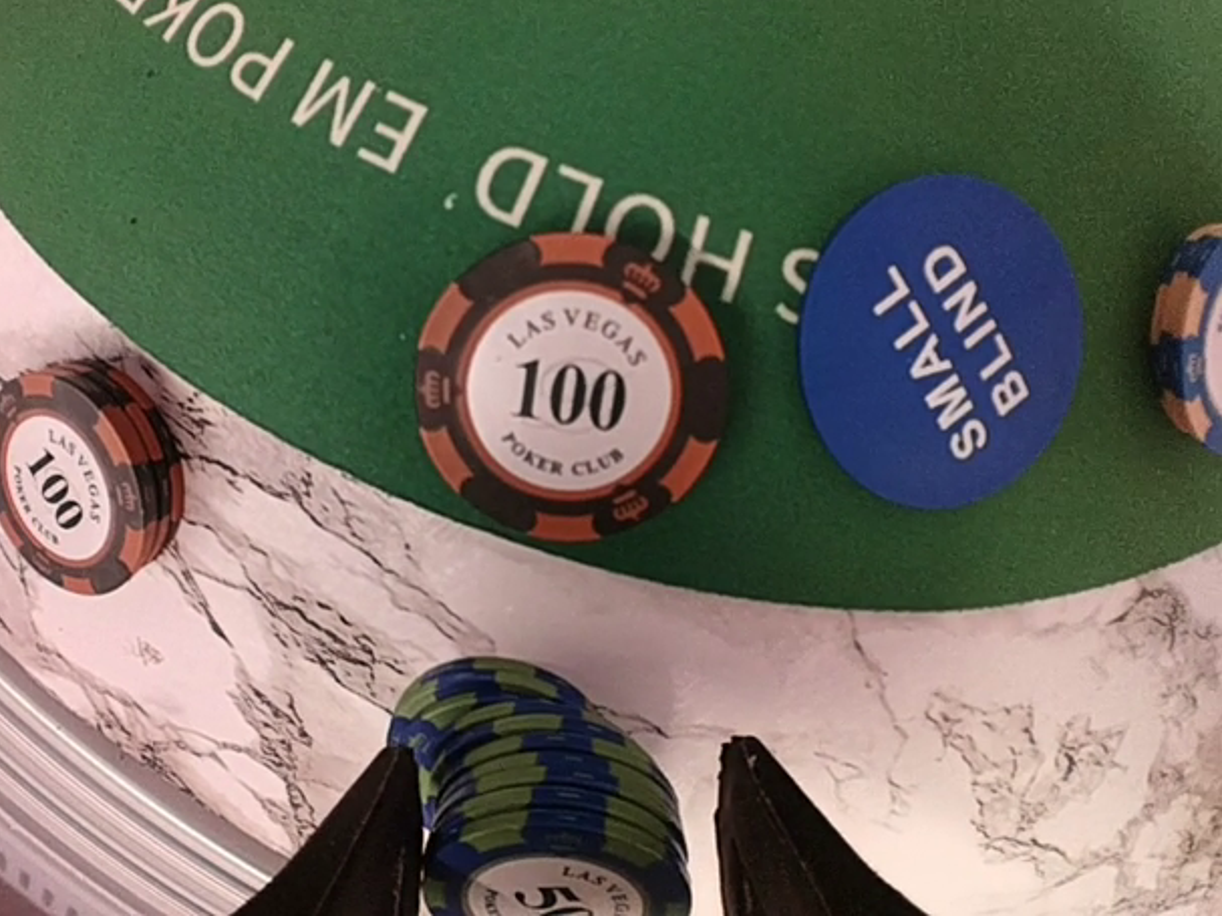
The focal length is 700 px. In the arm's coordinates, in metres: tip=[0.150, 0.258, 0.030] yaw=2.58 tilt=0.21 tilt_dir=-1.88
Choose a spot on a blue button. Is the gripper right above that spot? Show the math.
Blue button: pixel (945, 331)
Where the gripper would land: (571, 779)
Gap right in the picture ~ 0.052 m
Gap up in the picture ~ 0.064 m
Picture right, in the arm's axes = (cos(yaw), sin(yaw)) = (cos(2.58), sin(2.58)) = (-0.846, 0.533)
Picture up, in the arm's axes = (-sin(yaw), cos(yaw)) = (-0.533, -0.846)
Move = gap right * picture right + gap up * picture up = 0.052 * (-0.846, 0.533) + 0.064 * (-0.533, -0.846) = (-0.078, -0.026) m
Target = tip + move = (0.150, 0.258) + (-0.078, -0.026) = (0.072, 0.232) m
Length of the move = sqrt((-0.078)**2 + (-0.026)**2) = 0.082 m
Lined up (within 0.02 m)? 0.082 >= 0.02, so no
